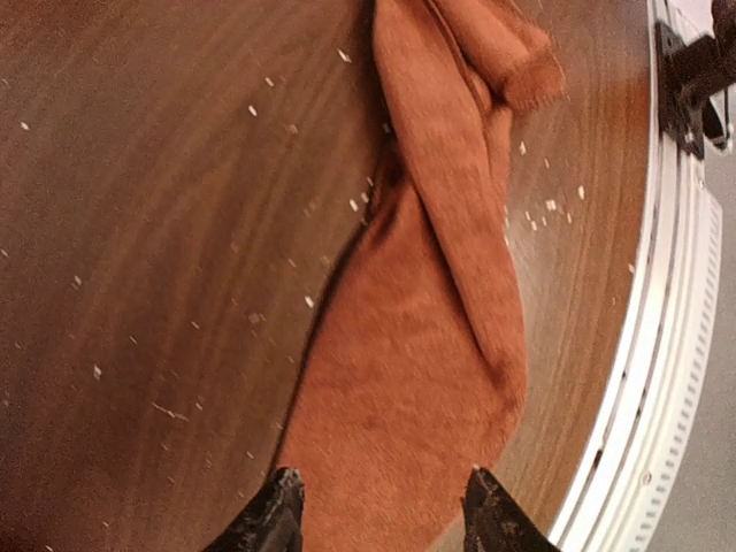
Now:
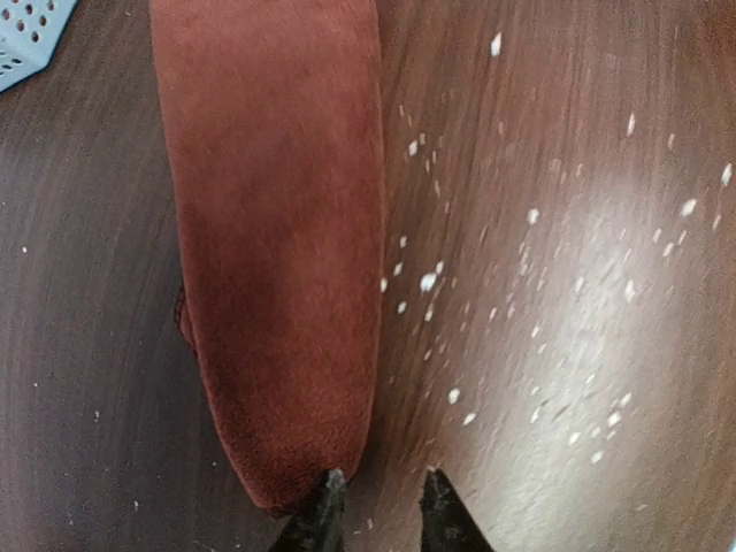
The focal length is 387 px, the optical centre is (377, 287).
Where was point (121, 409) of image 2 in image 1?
[108, 275]
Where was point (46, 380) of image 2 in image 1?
[21, 246]
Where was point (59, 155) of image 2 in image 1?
[87, 54]
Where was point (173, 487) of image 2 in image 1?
[146, 348]
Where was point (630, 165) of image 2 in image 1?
[517, 171]
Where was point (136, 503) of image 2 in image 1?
[98, 368]
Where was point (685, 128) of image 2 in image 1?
[558, 159]
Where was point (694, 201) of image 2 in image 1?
[555, 203]
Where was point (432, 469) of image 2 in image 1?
on the gripper
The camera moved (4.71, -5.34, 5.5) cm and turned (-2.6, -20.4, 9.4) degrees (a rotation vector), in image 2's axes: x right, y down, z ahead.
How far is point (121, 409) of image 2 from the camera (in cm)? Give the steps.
Same point in image 1: (108, 275)
Lens distortion: too large to triangulate
Estimated depth ≈ 14.5 cm
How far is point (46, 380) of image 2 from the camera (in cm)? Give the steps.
Same point in image 1: (21, 246)
Lens distortion: too large to triangulate
Estimated depth ≈ 15.4 cm
